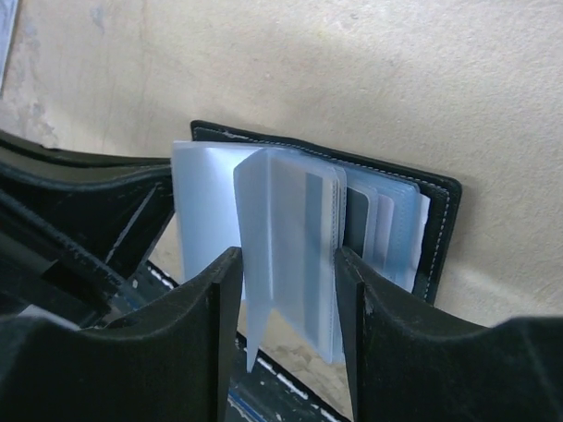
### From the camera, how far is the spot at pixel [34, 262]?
approximately 5.6 inches

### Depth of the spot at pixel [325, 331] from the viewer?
approximately 6.6 inches

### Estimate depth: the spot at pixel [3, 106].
approximately 15.9 inches

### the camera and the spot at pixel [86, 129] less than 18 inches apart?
yes

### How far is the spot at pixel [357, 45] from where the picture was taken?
approximately 5.8 inches

